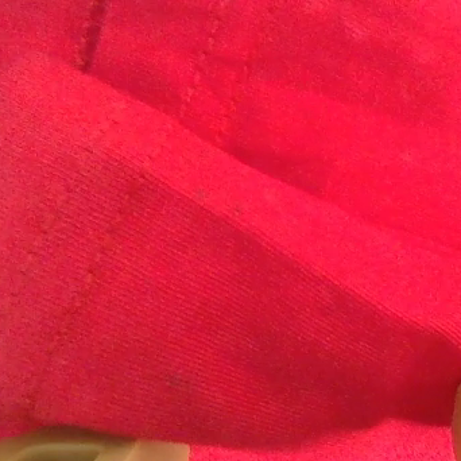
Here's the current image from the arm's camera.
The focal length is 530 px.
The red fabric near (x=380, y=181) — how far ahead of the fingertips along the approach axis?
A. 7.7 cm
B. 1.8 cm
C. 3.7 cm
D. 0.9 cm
C. 3.7 cm
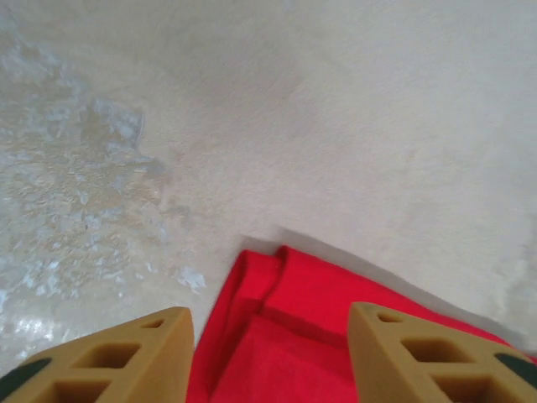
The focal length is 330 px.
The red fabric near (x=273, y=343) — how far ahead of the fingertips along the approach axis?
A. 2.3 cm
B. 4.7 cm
B. 4.7 cm
